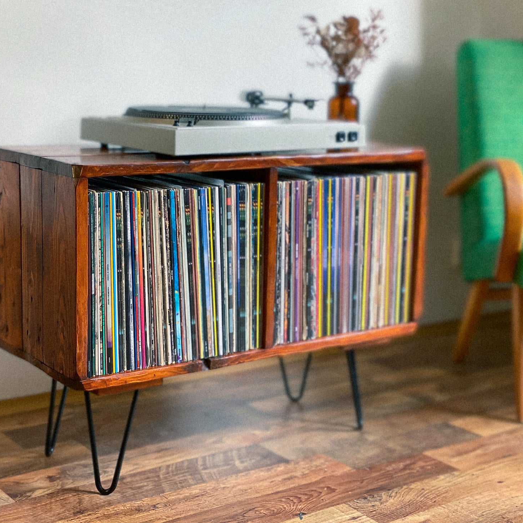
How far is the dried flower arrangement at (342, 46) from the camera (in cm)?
192.7
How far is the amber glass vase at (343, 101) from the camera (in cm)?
196.7
